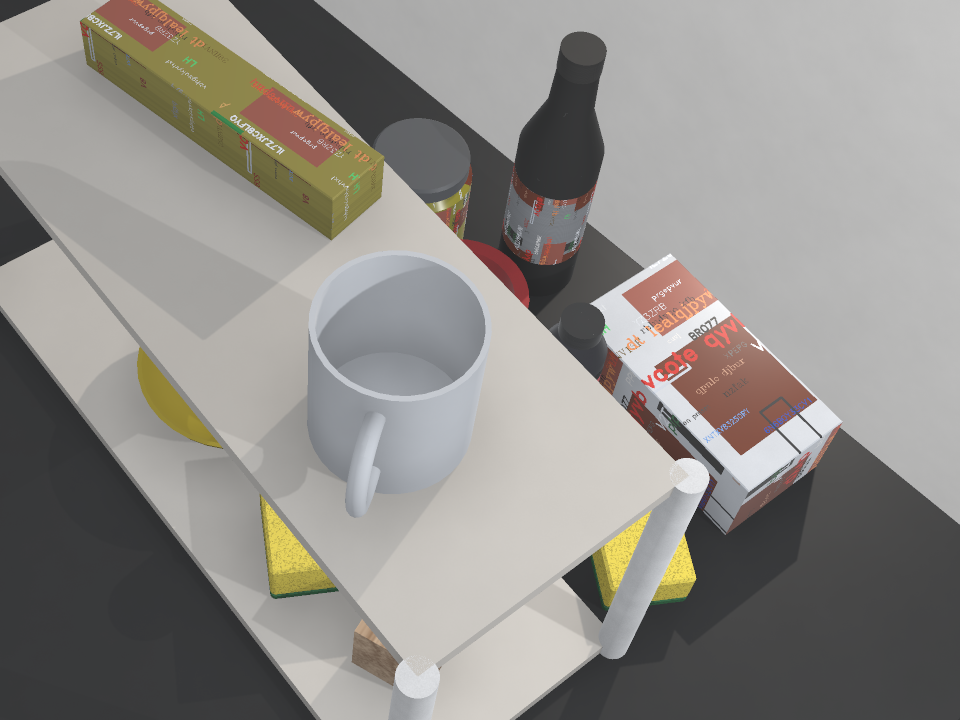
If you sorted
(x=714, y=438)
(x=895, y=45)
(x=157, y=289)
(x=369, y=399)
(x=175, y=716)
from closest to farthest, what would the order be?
(x=369, y=399) → (x=157, y=289) → (x=175, y=716) → (x=714, y=438) → (x=895, y=45)

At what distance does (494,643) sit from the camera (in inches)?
37.59

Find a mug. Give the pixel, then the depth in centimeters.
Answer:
[394, 351], 80.1 centimeters

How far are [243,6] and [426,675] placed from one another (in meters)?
0.73

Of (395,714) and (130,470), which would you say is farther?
(130,470)

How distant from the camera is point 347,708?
3.022 ft

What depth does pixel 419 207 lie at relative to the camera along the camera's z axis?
86.4 centimetres

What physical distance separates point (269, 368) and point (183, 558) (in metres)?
0.24

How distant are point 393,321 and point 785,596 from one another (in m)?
0.39

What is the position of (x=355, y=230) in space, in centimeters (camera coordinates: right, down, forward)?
(-7.1, -7.4, 85.0)

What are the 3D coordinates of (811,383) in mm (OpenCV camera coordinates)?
(334, 24, 1494)

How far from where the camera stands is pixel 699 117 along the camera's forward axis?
4.542ft

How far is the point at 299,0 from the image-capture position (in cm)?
126.9

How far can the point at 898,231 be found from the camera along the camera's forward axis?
1.28 metres

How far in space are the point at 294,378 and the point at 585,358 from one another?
0.27 m

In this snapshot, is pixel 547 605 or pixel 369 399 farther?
pixel 547 605

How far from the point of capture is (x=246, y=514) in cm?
98.7

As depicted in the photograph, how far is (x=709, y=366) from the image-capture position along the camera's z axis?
102.6cm
